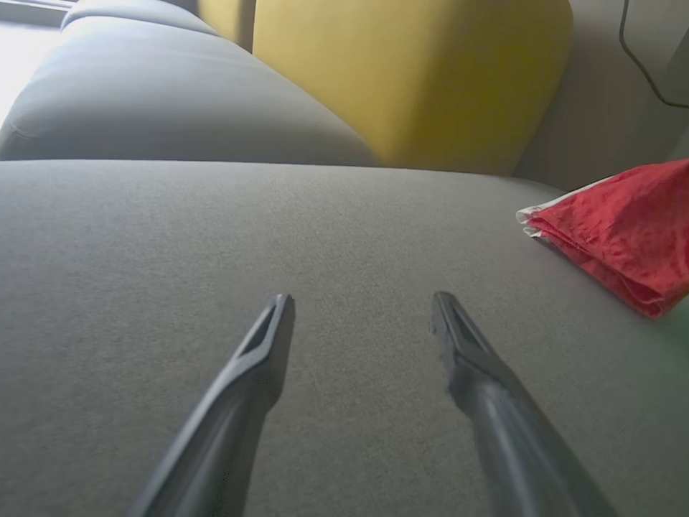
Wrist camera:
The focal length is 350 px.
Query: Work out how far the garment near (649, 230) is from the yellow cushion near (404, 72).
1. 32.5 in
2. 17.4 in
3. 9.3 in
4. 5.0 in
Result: 2
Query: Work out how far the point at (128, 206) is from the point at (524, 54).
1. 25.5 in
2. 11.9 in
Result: 1
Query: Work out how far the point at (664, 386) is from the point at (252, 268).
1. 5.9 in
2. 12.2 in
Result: 2
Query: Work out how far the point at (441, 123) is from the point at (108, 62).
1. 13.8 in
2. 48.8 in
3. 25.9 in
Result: 3
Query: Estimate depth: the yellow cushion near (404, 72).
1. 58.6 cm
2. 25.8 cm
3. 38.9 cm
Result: 1
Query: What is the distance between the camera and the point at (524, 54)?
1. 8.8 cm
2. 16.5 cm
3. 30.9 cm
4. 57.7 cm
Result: 4
